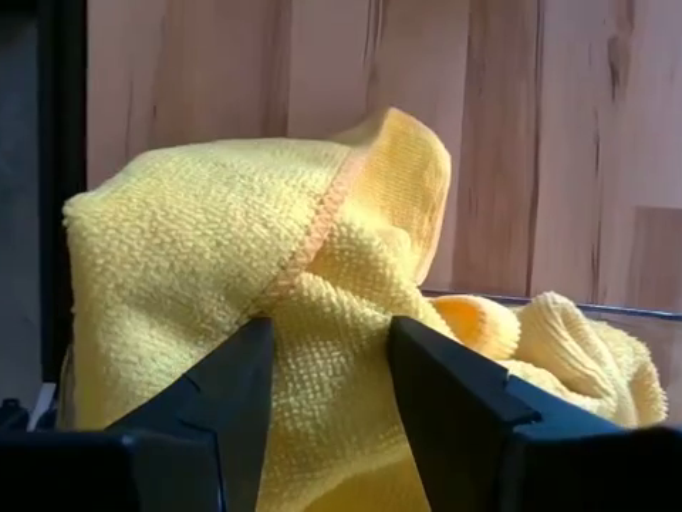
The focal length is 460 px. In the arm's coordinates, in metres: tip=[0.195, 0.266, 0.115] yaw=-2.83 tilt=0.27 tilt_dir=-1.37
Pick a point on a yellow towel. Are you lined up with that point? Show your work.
Yellow towel: at (280, 228)
Spot straight below the gripper: (338, 332)
Offset right in the image ≈ -0.014 m
Offset up in the image ≈ 0.025 m
Image right, in the arm's axes = (cos(yaw), sin(yaw)) = (cos(-2.83), sin(-2.83)) = (-0.952, -0.307)
Image up, in the arm's axes = (-sin(yaw), cos(yaw)) = (0.307, -0.952)
Move = offset right × image right + offset up × image up = -0.014 × (-0.952, -0.307) + 0.025 × (0.307, -0.952) = (0.021, -0.020) m
New position = tip + move = (0.195, 0.266) + (0.021, -0.020) = (0.216, 0.246) m
Distance to move = √(0.021² + (-0.020)²) = 0.029 m
Lined up (within 0.02 m)? 0.029 ≥ 0.02, so no
